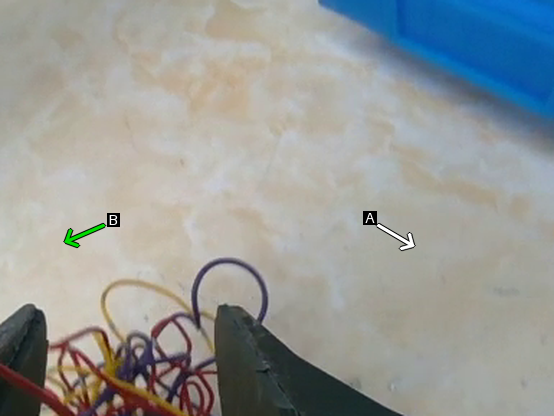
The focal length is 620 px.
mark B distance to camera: 10.8 inches.
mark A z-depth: 10.0 inches.
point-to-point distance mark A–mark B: 5.8 inches.
